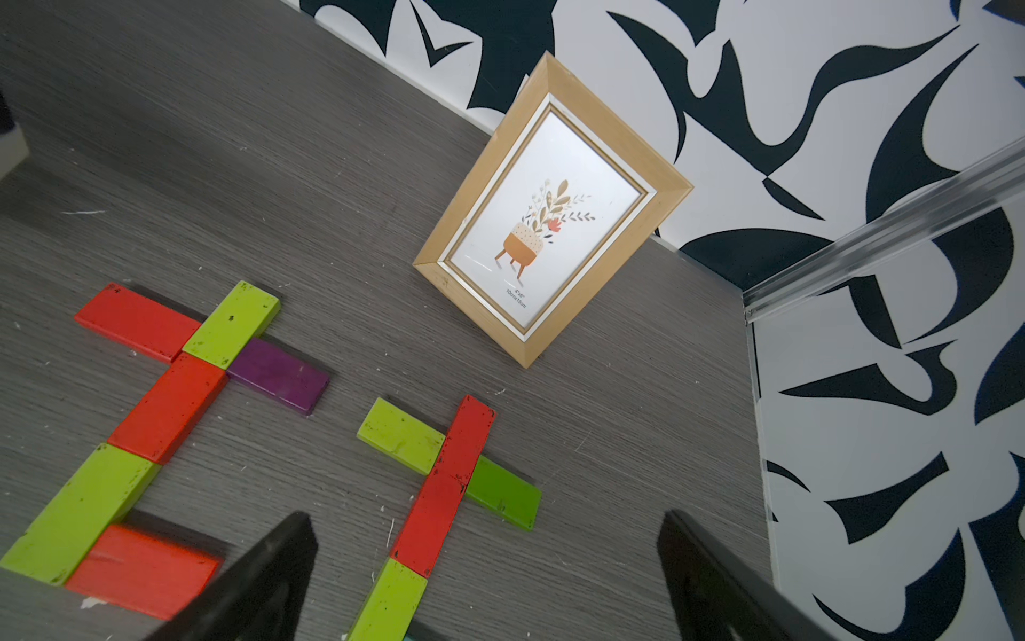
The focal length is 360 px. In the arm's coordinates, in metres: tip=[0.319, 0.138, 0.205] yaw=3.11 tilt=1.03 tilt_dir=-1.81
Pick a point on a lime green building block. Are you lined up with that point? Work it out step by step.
Lime green building block: at (389, 608)
Where the gripper would land, going straight down: (406, 539)
Error right in the image ≈ -0.005 m
Error up in the image ≈ -0.035 m
Image right, in the arm's axes = (cos(yaw), sin(yaw)) = (cos(3.11), sin(3.11)) = (-1.000, 0.032)
Image up, in the arm's axes = (-sin(yaw), cos(yaw)) = (-0.032, -1.000)
Move = error right × image right + error up × image up = -0.005 × (-1.000, 0.032) + (-0.035) × (-0.032, -1.000) = (0.006, 0.035) m
Goal = tip + move = (0.319, 0.138) + (0.006, 0.035) = (0.325, 0.173) m
Length of the move = √(0.006² + 0.035²) = 0.036 m
Lined up (within 0.02 m)? 0.036 ≥ 0.02, so no
